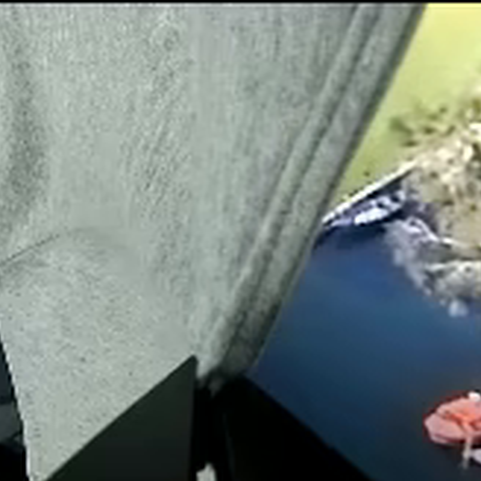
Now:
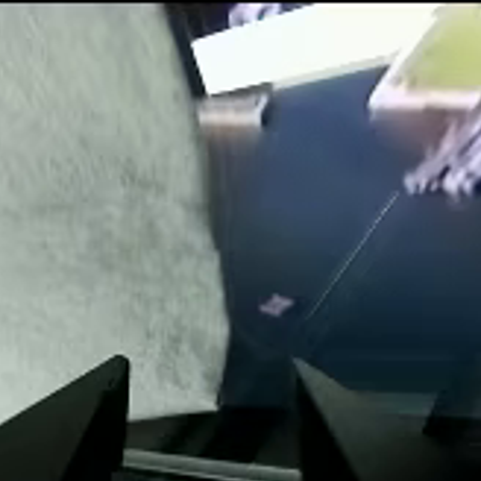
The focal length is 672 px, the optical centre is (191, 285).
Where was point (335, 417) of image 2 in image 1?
on the gripper
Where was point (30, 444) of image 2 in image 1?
on the gripper
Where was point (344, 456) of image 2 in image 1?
on the gripper
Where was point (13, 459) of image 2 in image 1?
on the gripper
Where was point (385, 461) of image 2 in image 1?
on the gripper
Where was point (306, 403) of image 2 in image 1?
on the gripper
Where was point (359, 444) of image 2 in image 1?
on the gripper
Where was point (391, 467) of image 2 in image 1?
on the gripper
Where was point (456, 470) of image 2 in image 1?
on the gripper
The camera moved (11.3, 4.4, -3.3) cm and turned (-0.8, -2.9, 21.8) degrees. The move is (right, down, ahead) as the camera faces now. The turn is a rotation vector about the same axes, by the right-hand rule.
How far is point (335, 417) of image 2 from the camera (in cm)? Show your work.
Same point in image 1: it moves with the camera, so can't triangulate
Estimated depth ~ 13.1 cm
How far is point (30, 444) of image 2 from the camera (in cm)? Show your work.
Same point in image 1: it moves with the camera, so can't triangulate
Estimated depth ~ 11.2 cm
